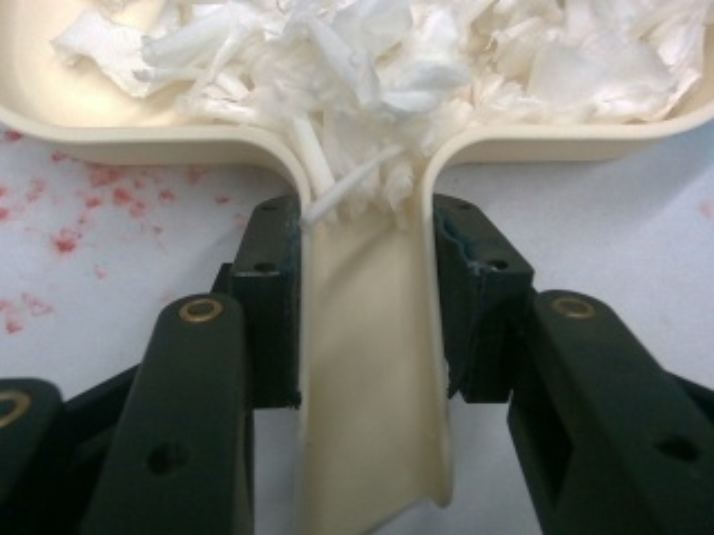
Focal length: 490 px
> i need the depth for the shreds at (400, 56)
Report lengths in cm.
9.8 cm
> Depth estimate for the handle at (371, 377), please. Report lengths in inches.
3.8 in
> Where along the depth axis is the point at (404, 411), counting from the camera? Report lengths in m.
0.094 m
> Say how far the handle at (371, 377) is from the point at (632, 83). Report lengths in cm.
8.0 cm
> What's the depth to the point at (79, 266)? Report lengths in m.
0.108 m
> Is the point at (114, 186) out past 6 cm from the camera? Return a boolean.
True
